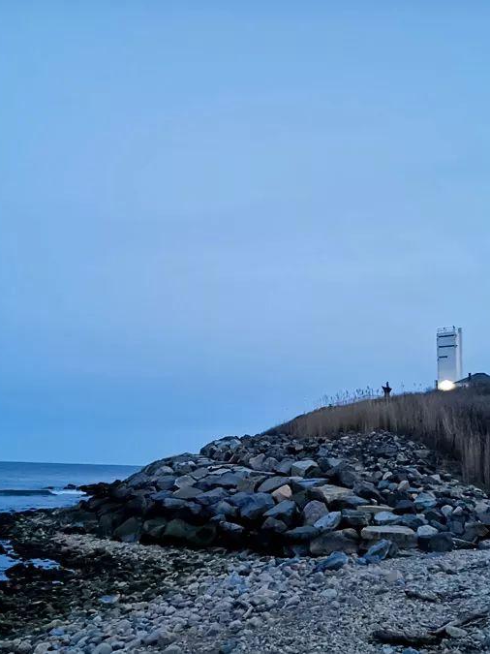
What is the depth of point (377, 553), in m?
7.332
